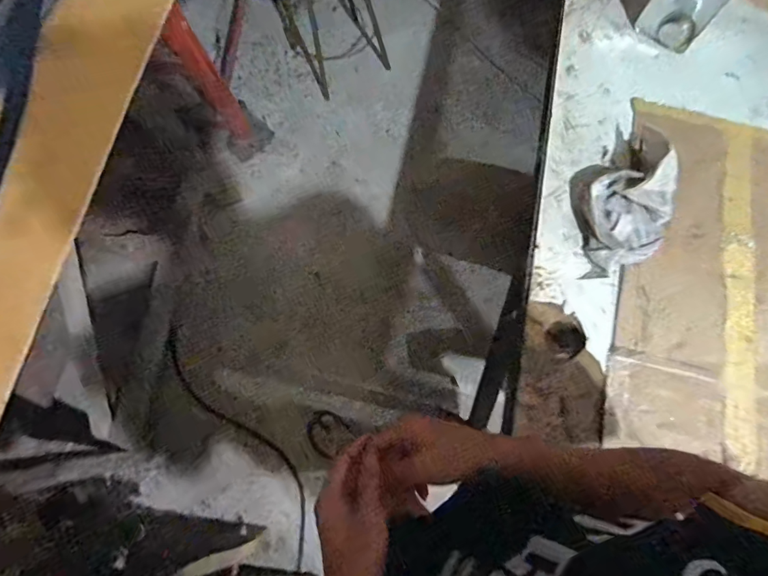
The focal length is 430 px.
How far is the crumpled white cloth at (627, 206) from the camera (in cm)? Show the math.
Edge pixels: (643, 136), (643, 261)
True size ≈ 19.7 cm
Size in the image = 261 - 136 = 125 px
Distance from the camera = focal length × true size / size in the image = 430 × 19.7 / 125 = 67.8 cm
